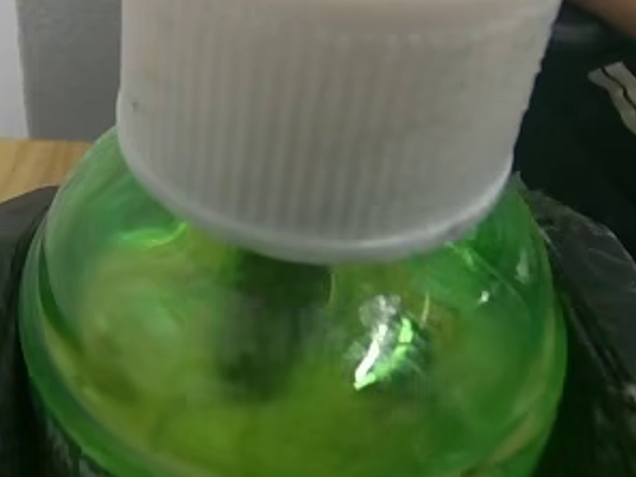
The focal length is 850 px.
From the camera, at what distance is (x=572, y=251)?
0.077 m

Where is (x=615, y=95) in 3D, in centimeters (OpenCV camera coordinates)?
(29.6, -14.7, 89.6)

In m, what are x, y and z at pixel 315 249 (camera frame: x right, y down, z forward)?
(0.000, 0.001, 0.057)

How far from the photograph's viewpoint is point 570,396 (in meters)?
0.071

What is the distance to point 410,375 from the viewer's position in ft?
0.206

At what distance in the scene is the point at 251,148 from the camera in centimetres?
5.4

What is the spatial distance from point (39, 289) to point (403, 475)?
0.030 m

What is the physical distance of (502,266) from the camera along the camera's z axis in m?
0.067

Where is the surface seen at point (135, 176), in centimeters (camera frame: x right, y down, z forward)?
(-1.3, -0.4, 6.0)

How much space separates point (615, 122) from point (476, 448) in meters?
0.898

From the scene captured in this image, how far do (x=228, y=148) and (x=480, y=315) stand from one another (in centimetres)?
2.4

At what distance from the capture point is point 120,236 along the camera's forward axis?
0.062 metres

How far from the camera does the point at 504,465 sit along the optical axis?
0.066 metres

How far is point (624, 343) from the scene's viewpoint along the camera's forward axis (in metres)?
0.068

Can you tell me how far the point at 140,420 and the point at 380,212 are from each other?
22mm

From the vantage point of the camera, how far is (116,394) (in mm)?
60
